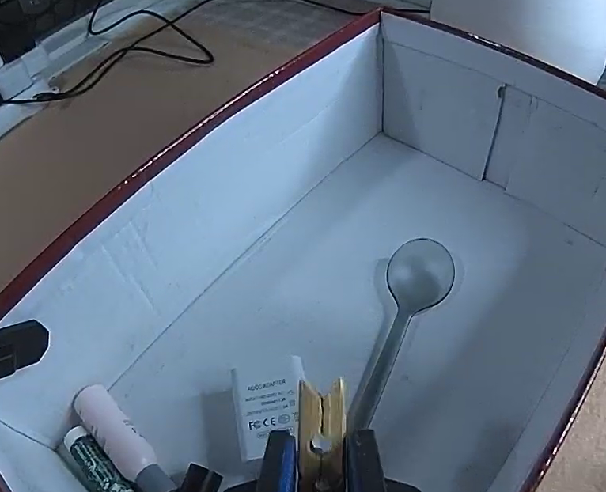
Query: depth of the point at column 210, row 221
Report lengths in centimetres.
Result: 25 cm
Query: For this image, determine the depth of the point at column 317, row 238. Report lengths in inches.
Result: 11 in
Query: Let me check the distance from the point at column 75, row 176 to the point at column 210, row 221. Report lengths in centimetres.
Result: 18 cm
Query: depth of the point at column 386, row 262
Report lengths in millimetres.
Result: 276 mm
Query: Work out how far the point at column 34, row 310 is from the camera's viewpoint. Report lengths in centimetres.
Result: 18 cm
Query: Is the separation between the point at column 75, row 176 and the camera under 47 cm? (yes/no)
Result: yes
